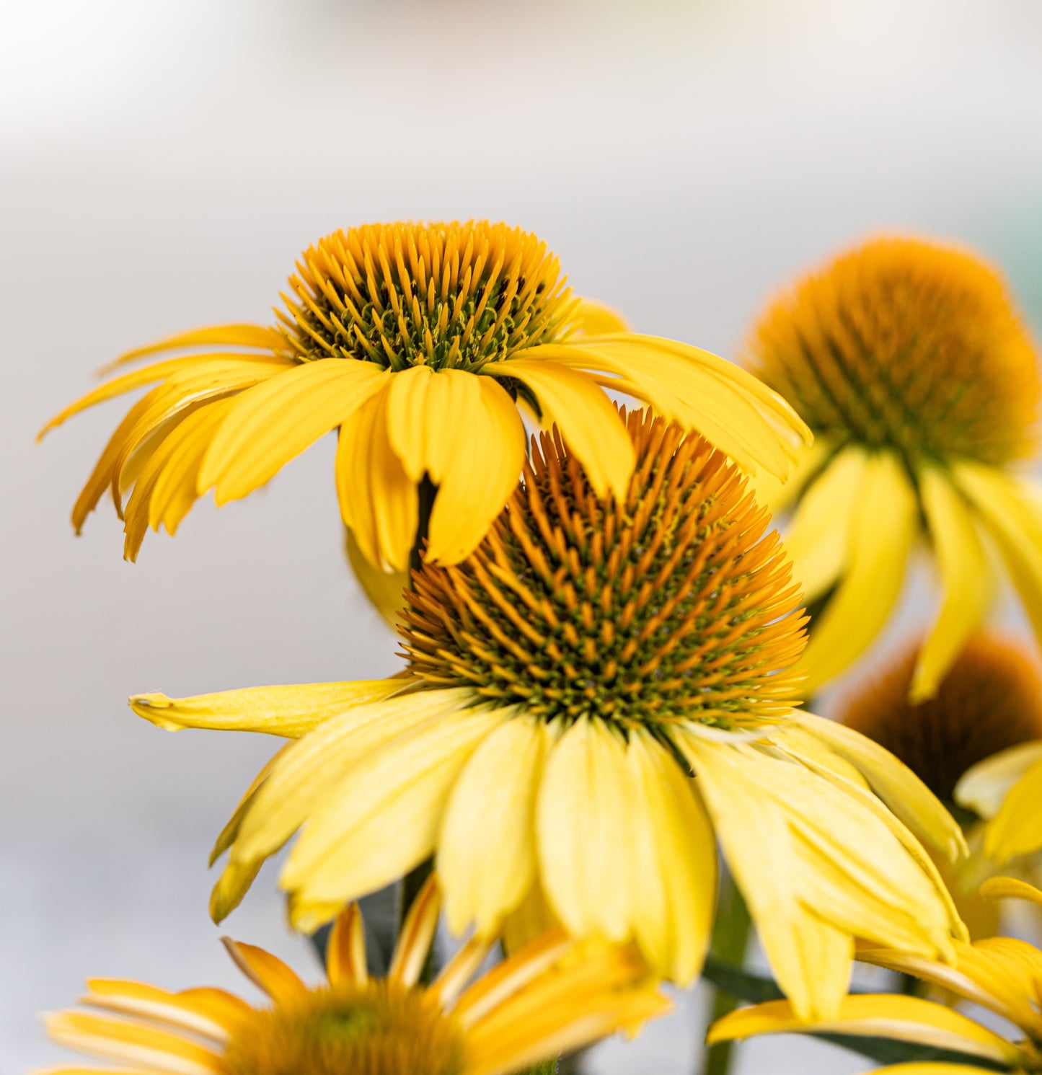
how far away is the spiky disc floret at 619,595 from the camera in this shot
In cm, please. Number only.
18.3
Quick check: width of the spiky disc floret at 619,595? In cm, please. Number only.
3.9
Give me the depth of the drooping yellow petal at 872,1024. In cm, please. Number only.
17.0
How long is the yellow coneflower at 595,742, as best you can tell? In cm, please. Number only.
7.9
